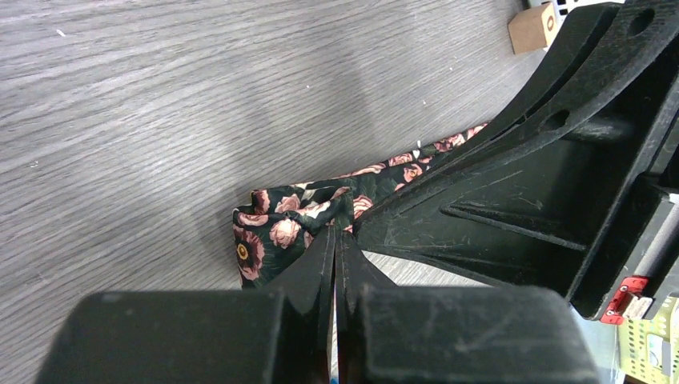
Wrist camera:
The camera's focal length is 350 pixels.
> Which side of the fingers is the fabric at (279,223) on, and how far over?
0.8 inches left
